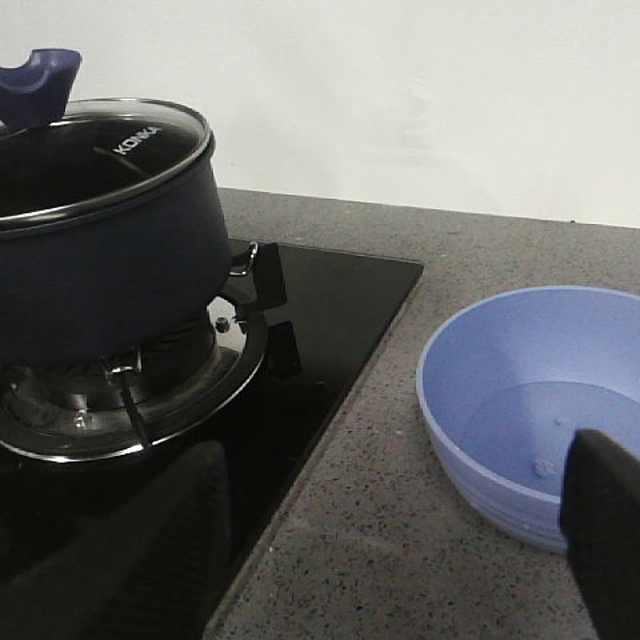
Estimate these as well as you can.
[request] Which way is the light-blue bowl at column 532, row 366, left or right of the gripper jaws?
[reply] Right
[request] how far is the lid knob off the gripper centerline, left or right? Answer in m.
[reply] 0.190 m left
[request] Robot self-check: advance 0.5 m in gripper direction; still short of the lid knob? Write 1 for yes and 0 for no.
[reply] 0
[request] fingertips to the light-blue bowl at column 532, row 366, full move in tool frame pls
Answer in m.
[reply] 0.079 m right, 0.092 m down, 0.238 m forward
